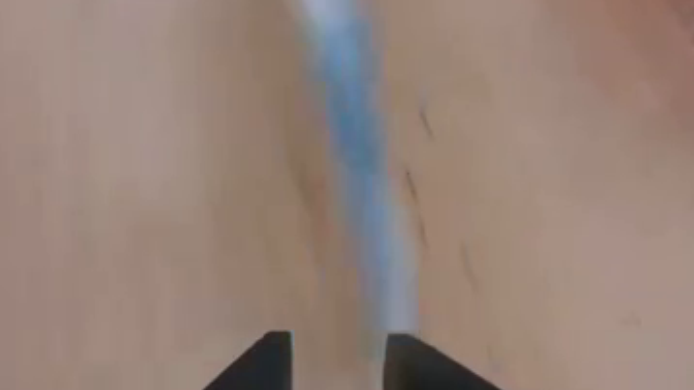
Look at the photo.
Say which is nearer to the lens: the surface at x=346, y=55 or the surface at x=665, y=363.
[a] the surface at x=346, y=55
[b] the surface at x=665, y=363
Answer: b
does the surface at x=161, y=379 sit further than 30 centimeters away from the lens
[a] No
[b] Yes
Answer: a
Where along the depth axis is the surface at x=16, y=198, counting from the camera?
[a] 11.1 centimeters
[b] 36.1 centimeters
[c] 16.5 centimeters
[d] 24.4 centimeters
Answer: c
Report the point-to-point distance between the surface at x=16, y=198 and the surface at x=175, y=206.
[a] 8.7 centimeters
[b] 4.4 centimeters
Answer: b
